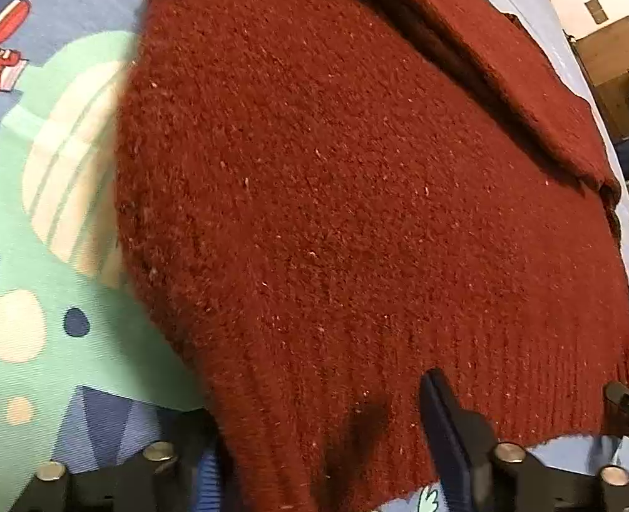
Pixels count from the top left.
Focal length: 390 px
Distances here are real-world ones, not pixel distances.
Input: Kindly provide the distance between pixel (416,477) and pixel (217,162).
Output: 130 millimeters.
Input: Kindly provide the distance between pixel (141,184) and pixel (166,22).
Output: 65 millimeters.
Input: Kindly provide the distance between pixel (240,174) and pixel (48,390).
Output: 82 millimeters.
